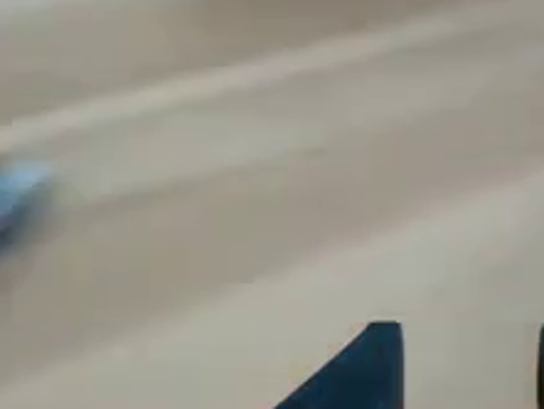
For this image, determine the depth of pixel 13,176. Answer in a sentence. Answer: In camera coordinates, pixel 13,176 has a depth of 32 cm.
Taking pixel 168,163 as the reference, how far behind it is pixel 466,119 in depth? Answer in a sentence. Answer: Subtracting the depth of pixel 168,163 from that of pixel 466,119 gives 5 cm.
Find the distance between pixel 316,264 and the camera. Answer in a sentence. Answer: In this image, the depth of pixel 316,264 is roughly 34 cm.
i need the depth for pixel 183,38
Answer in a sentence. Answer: From where the picture was taken, pixel 183,38 is about 36 cm away.
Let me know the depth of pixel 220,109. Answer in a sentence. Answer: From the viewpoint of this photo, pixel 220,109 is 35 cm away.
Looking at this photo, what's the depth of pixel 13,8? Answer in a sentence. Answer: Pixel 13,8 lies at roughly 34 cm from the camera.
